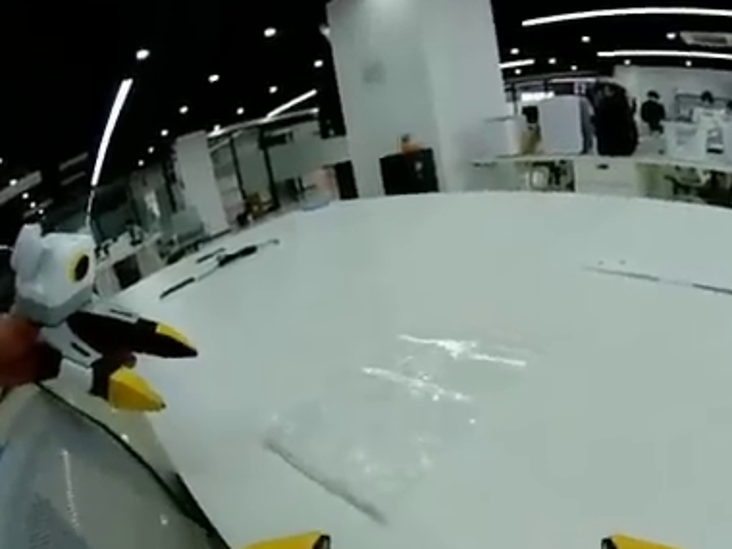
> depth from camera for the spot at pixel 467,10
279 cm
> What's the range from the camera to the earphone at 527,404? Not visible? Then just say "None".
None
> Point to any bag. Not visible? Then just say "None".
380,424
